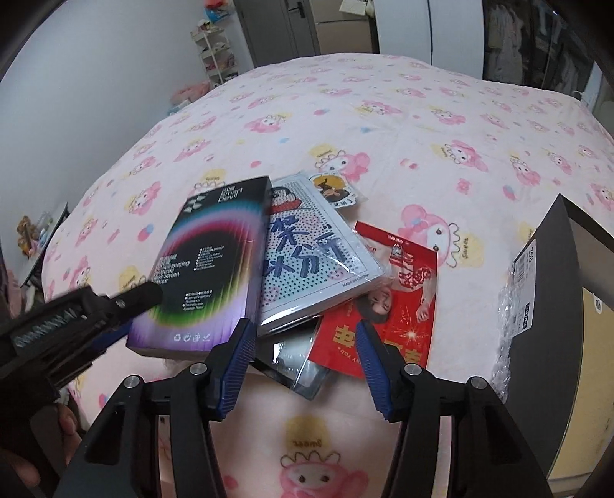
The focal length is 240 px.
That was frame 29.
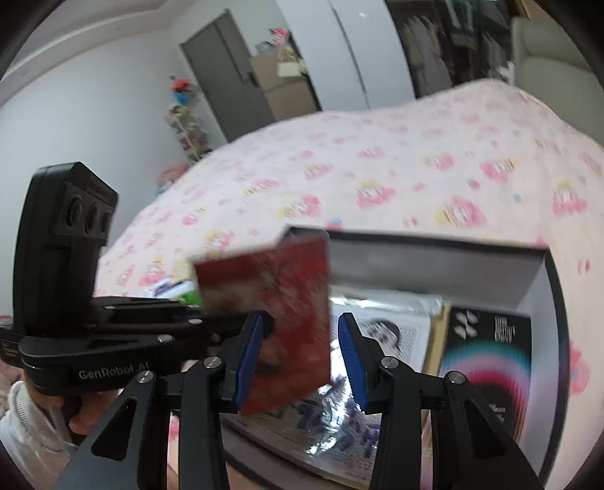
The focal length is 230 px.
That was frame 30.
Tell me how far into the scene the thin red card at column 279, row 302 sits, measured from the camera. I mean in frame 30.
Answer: 14.2 cm
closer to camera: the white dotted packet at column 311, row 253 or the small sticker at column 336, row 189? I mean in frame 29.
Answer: the white dotted packet
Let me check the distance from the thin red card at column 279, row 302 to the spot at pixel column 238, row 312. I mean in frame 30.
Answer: 2.7 cm
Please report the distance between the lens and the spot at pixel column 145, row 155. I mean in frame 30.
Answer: 187.9 cm
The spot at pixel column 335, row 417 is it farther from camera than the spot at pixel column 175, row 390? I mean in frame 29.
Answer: yes
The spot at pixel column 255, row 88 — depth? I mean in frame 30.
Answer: 208.5 cm
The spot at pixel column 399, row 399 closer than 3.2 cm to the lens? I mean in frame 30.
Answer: no
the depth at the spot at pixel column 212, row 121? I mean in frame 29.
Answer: 51.2 cm
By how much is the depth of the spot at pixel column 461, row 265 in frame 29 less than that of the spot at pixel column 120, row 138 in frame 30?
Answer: 138.7 cm
